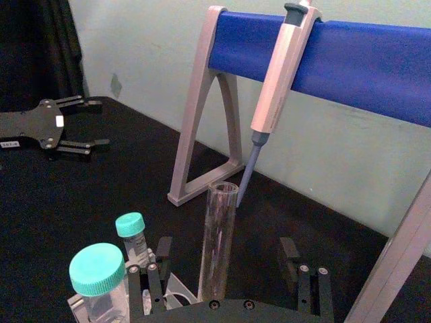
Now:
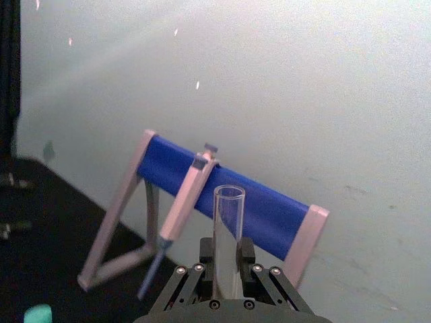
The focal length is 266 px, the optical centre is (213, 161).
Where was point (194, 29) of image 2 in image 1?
out of view
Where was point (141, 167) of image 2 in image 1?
[212, 54]
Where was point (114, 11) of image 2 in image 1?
out of view
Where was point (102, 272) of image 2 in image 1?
[189, 188]
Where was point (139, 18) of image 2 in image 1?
out of view
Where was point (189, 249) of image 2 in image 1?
[280, 158]
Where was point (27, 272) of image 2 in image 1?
[119, 192]
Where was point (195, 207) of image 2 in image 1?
[292, 87]
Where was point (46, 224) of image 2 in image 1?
[127, 150]
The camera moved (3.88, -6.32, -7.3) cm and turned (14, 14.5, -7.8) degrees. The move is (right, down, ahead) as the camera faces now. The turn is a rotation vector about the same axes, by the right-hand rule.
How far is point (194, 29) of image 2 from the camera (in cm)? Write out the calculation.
Match in image 1: out of view, so can't triangulate
Estimated depth ≈ 48.5 cm
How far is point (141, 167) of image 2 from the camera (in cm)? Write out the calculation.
Match in image 1: (212, 54)
Lens distortion: small
With the camera's turn undone = (212, 54) rotated by (-14, -14.5, 7.8) degrees = (155, 119)
Parallax in y = 119 - 167 = -48 px
Pixels from centre = 119 - 161 = -42 px
Depth = (focal length * move down - pixels from centre * move ahead) / parallax = (266 * (-6.32) - (-42) * (-7.3)) / (-48) = (-1681.12 - 306.6) / (-48) = -1987.72 / (-48) = 41.4 cm
